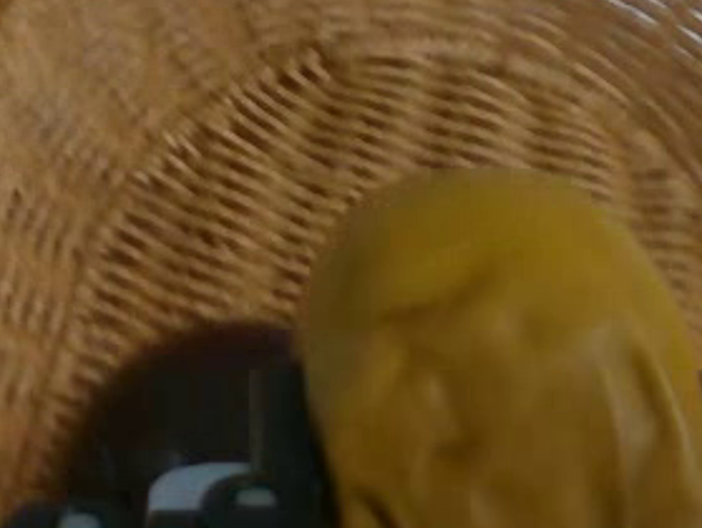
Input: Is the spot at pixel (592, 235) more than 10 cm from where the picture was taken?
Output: Yes.
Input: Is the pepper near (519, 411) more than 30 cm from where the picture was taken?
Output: No.
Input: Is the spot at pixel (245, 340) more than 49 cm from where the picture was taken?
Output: No.
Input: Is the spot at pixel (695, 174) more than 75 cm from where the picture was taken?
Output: No.
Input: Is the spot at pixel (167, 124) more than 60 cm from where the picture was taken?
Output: No.
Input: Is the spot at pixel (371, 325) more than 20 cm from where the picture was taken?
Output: No.
